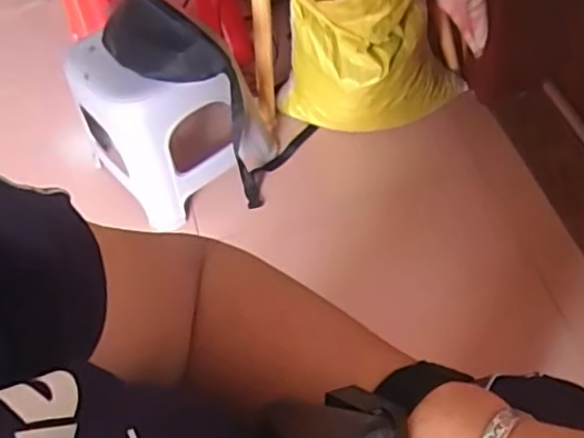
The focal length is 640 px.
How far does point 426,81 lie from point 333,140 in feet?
0.809

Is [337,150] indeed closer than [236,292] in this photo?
No

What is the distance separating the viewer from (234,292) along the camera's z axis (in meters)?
0.325

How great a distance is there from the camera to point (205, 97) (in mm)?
1184

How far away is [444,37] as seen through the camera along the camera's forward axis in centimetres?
137.5

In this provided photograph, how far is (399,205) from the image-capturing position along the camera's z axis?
1.356m

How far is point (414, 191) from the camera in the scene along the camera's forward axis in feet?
4.430

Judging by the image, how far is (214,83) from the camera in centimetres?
116.8

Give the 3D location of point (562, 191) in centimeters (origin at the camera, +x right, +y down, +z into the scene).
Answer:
(52.9, -5.3, 119.8)

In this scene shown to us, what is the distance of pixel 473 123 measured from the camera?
1356 mm

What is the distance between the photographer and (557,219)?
116.5 cm

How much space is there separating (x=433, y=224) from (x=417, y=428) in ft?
3.635

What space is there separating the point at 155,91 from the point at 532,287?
0.773 m

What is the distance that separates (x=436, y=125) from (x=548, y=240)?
1.231ft

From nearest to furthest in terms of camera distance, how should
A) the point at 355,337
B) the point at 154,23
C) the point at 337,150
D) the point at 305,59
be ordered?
the point at 355,337, the point at 154,23, the point at 305,59, the point at 337,150

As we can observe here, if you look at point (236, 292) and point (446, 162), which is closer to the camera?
point (236, 292)

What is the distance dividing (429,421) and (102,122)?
3.614 ft

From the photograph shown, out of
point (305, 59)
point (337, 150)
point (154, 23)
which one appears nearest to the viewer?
point (154, 23)

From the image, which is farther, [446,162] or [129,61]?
[446,162]

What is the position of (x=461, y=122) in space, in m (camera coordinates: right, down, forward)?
(0.373, -0.213, 1.374)

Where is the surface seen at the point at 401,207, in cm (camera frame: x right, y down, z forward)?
(23.4, -2.5, 135.5)

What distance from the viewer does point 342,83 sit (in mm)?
1266

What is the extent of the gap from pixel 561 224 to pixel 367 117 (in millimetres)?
459
